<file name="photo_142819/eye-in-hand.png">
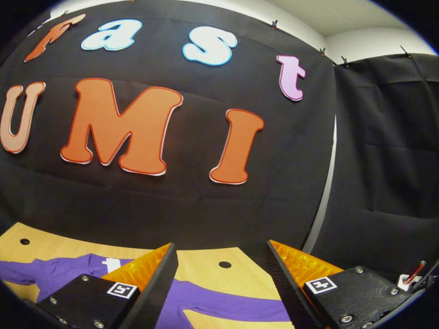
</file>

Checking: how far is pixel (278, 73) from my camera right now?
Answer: 0.630 meters
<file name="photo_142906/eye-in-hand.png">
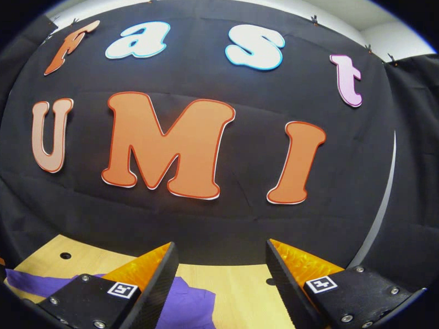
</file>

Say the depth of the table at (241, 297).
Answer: 0.434 meters
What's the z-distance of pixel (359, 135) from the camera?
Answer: 0.530 meters
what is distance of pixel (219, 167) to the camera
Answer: 0.480 meters
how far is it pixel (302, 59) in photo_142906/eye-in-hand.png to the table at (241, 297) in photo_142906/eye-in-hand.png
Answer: 0.938 meters
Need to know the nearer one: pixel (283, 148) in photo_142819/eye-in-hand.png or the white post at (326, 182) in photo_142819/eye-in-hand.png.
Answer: pixel (283, 148) in photo_142819/eye-in-hand.png
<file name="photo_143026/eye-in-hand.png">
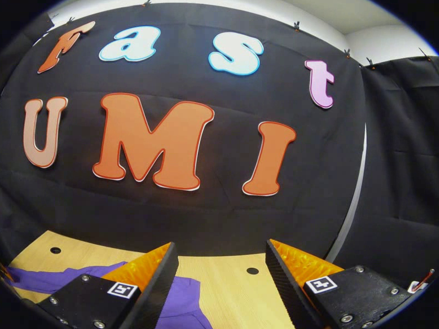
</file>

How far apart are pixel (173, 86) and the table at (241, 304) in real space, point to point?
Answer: 0.816 meters
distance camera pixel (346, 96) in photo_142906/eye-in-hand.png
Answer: 0.487 meters
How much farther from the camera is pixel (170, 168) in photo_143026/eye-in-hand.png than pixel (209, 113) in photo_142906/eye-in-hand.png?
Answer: 0.078 meters
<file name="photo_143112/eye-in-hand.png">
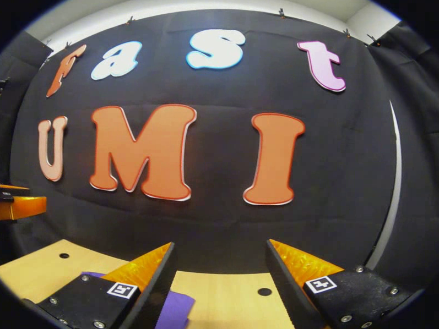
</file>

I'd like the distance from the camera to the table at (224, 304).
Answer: 0.391 meters
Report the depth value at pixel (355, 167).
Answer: 0.502 meters
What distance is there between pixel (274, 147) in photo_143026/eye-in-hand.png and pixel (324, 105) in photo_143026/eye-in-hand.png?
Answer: 0.337 meters
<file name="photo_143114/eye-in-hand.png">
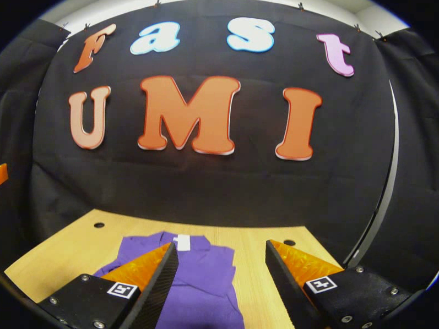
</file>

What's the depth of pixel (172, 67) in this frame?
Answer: 0.531 meters
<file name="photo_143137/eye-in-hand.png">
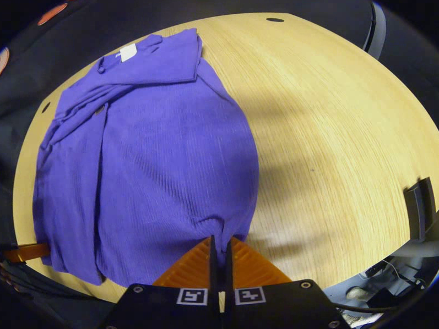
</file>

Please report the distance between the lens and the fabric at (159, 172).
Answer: 0.166 meters
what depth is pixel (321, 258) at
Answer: 0.118 meters
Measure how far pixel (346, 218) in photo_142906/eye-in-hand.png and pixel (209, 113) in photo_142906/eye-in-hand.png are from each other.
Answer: 0.746 meters
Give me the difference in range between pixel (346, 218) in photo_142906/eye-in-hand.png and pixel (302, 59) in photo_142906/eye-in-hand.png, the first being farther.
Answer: 0.160 meters
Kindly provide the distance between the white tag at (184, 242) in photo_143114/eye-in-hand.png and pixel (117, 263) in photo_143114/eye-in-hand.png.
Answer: 0.268 meters
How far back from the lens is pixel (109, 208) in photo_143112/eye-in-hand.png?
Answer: 0.499 meters
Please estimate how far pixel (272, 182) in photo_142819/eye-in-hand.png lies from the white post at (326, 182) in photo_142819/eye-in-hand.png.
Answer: 0.397 meters
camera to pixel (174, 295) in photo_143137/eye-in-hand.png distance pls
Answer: 0.059 meters
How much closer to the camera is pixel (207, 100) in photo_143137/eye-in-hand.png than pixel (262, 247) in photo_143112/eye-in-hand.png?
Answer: 0.346 meters
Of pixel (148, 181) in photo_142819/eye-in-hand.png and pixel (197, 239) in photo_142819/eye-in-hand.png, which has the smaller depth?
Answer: pixel (148, 181) in photo_142819/eye-in-hand.png
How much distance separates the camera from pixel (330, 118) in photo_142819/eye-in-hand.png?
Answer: 0.806 meters
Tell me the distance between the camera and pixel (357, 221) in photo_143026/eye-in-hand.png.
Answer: 0.685 meters
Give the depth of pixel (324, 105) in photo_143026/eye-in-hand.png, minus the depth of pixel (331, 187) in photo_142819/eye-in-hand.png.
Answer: -0.198 meters
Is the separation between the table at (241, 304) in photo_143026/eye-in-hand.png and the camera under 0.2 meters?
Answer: no
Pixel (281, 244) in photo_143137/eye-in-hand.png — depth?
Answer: 0.131 meters
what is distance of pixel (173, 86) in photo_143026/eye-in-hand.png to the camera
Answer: 0.474 meters
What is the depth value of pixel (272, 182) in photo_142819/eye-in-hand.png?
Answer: 0.735 meters
